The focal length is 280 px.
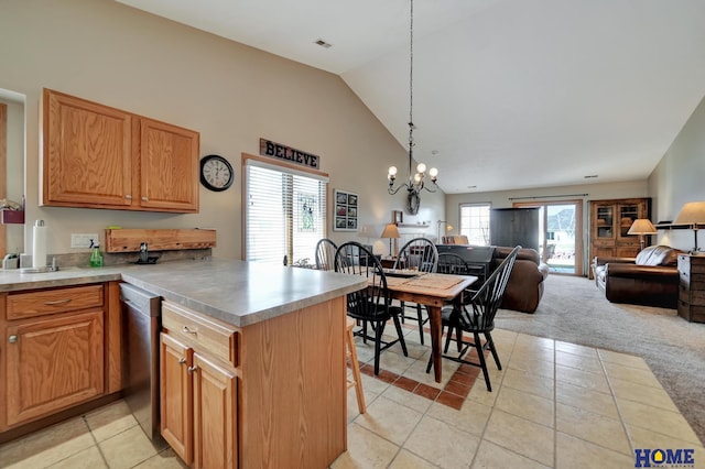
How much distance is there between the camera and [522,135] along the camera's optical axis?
211 inches

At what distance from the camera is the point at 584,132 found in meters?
5.02

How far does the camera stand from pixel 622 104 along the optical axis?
13.9ft

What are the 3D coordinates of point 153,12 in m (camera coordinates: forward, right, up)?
(2.51, -1.80, 2.01)

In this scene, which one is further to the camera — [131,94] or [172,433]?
[131,94]

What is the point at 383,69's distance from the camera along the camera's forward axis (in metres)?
4.41

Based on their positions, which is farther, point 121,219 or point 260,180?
point 260,180

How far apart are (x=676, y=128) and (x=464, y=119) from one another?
11.5 ft

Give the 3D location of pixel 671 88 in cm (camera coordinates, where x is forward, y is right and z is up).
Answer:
(386, 445, 204)

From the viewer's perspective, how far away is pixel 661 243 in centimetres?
582

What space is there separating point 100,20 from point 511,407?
427cm

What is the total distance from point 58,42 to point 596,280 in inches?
346

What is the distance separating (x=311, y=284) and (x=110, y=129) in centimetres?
197

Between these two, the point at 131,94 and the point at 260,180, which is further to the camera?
the point at 260,180

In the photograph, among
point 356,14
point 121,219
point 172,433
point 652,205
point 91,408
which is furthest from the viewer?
point 652,205

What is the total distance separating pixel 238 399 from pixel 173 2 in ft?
10.5

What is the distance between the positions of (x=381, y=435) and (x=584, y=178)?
8.38 metres

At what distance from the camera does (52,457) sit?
4.82 feet

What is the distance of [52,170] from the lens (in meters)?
1.82

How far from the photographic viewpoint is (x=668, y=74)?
3646 mm

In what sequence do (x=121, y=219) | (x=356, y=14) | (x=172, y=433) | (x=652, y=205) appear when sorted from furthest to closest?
1. (x=652, y=205)
2. (x=356, y=14)
3. (x=121, y=219)
4. (x=172, y=433)

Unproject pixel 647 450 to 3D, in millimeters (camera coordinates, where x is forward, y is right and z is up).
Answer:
(1483, 1580, -1161)

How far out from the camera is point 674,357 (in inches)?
101
